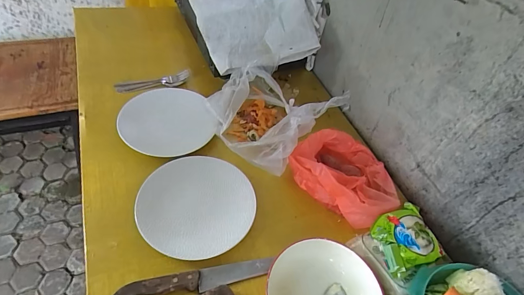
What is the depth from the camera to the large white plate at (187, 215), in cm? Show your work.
Opposite edges: (133, 208), (256, 208)
Actual size across the view ≈ 21.6 cm
Size in pixels = 256 − 133 = 123 px
Focal length ≈ 320 px
Distance = focal length × actual size ÷ size in pixels = 320 × 21.6 ÷ 123 = 56.2 cm
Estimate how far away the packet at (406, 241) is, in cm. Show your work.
Opposite edges: (380, 215), (414, 274)
Actual size across the view ≈ 11.1 cm
Size in pixels = √((414 − 380)² + (274 − 215)²) = 68 px
Distance = focal length × actual size ÷ size in pixels = 320 × 11.1 ÷ 68 = 52.2 cm
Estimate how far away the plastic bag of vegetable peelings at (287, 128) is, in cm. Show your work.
Opposite edges: (267, 172), (347, 92)
Actual size across the view ≈ 23.5 cm
Size in pixels = √((347 − 267)² + (172 − 92)²) = 113 px
Distance = focal length × actual size ÷ size in pixels = 320 × 23.5 ÷ 113 = 66.5 cm
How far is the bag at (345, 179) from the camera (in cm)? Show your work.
Opposite edges: (299, 142), (391, 211)
Actual size across the view ≈ 22.4 cm
Size in pixels = √((391 − 299)² + (211 − 142)²) = 115 px
Distance = focal length × actual size ÷ size in pixels = 320 × 22.4 ÷ 115 = 62.3 cm
